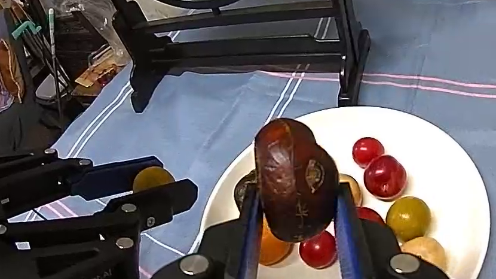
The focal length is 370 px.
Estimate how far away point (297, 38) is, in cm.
46.7
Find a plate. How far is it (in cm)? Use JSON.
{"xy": [461, 184], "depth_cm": 29.6}
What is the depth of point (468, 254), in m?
0.25
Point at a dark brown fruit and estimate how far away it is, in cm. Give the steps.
Pixel: (295, 190)
Endpoints: (286, 118), (309, 237)
Size in pixels = sqrt((309 - 286)^2 + (237 - 118)^2) = 121 px
Physical size: about 3.9 cm
Depth = focal length * physical size / size in pixels = 370 * 3.9 / 121 = 11.9 cm
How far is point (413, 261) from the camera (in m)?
0.08
